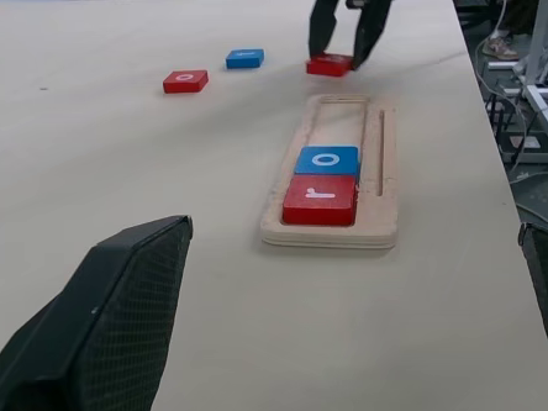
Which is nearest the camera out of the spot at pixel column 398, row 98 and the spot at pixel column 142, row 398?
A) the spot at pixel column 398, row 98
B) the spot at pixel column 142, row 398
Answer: B) the spot at pixel column 142, row 398
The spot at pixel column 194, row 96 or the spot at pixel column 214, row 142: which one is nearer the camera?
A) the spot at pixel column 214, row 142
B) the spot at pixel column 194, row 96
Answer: A) the spot at pixel column 214, row 142
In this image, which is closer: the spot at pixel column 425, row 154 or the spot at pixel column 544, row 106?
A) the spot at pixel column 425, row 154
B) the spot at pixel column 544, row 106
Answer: A) the spot at pixel column 425, row 154
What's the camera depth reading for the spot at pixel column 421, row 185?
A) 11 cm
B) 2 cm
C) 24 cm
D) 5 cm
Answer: C) 24 cm
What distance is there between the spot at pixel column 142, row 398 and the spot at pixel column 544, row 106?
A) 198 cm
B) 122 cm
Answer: A) 198 cm
